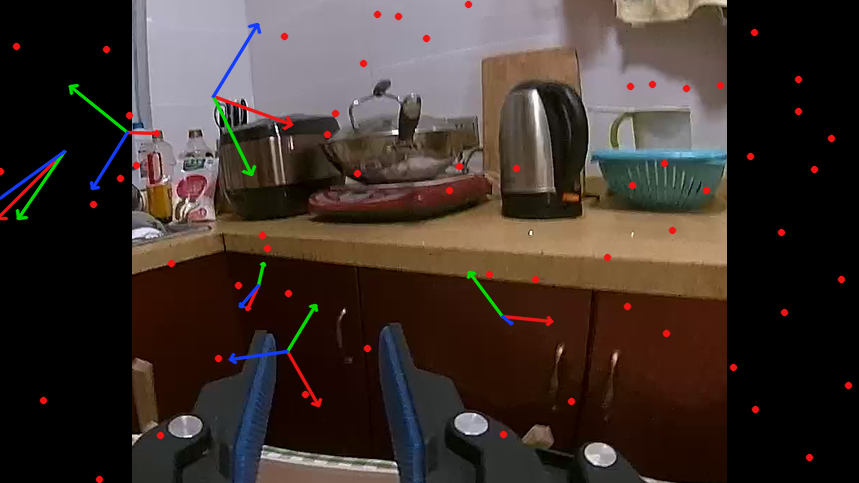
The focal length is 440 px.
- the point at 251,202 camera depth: 37.0 inches.
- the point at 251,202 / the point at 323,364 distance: 16.8 inches.
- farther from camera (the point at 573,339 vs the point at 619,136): The point at 619,136.
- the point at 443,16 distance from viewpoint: 42.9 inches.
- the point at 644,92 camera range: 34.9 inches.
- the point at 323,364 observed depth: 29.7 inches.
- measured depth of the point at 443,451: 3.1 inches.
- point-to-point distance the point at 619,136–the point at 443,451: 32.1 inches.
